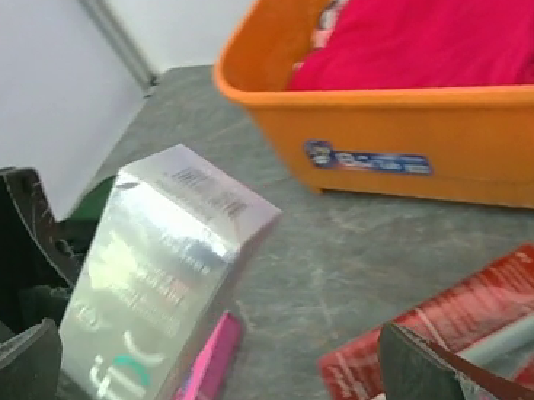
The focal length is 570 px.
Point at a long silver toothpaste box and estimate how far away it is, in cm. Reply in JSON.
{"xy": [181, 229], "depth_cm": 16.5}
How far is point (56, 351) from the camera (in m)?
0.147
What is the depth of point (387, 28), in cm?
56.7
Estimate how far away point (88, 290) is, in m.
0.189
